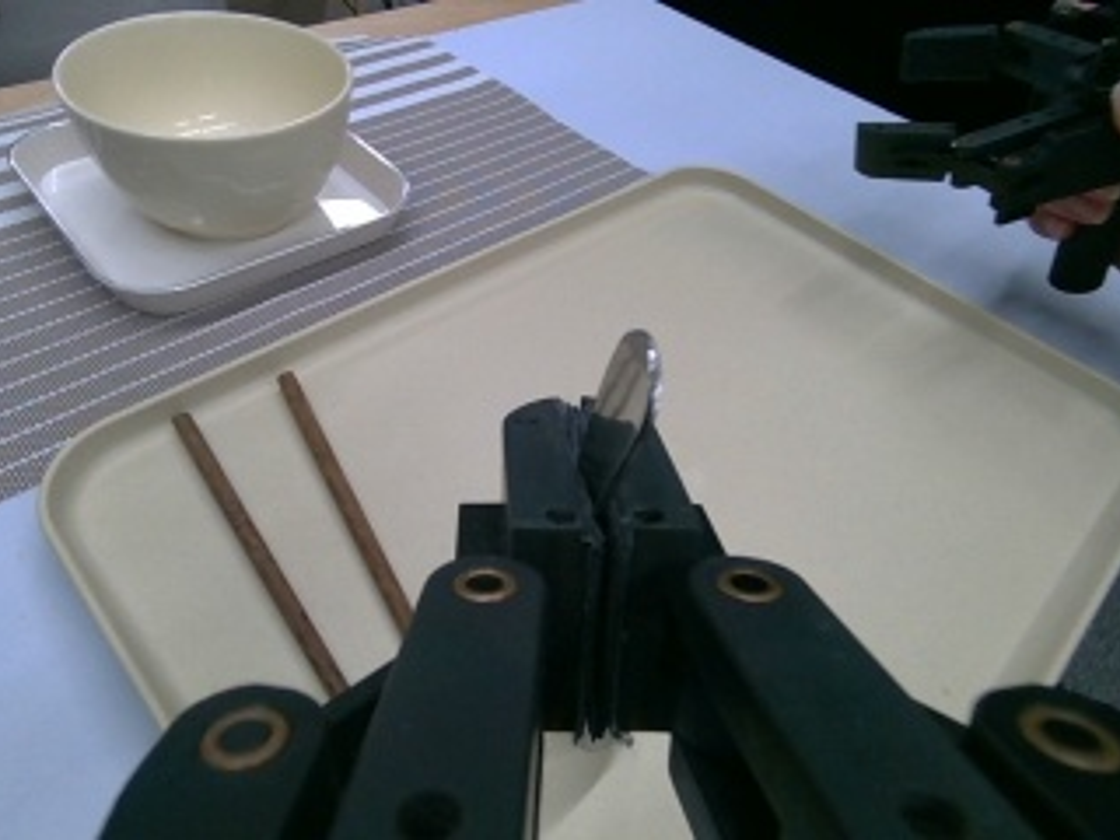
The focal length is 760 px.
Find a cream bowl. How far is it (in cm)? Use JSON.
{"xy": [201, 96], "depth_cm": 36.9}
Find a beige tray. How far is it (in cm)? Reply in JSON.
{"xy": [911, 460], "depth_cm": 30.5}
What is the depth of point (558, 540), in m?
0.080
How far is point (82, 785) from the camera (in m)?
0.196
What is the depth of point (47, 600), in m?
0.228
